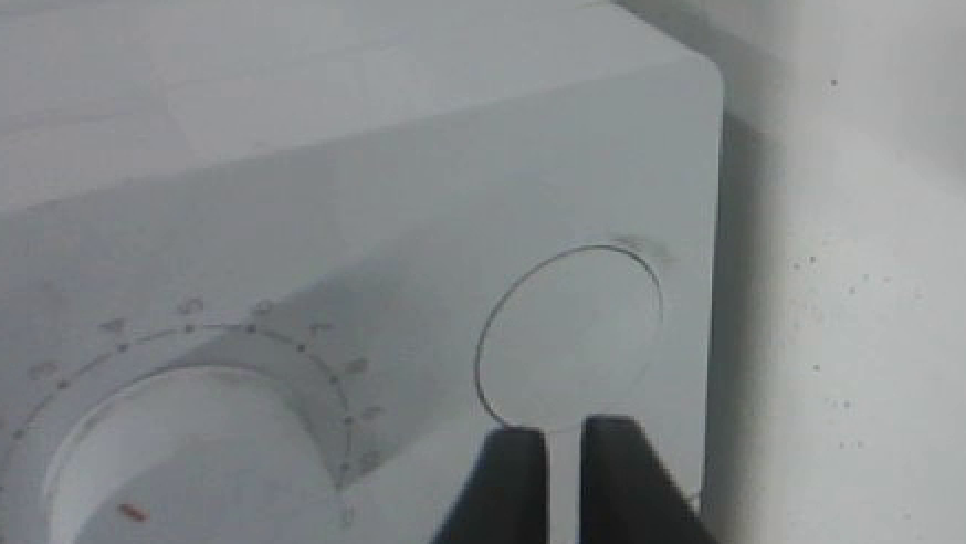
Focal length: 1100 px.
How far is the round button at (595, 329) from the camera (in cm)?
18.7
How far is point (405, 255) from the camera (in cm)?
15.7
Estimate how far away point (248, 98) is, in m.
0.159
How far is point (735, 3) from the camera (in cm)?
19.7
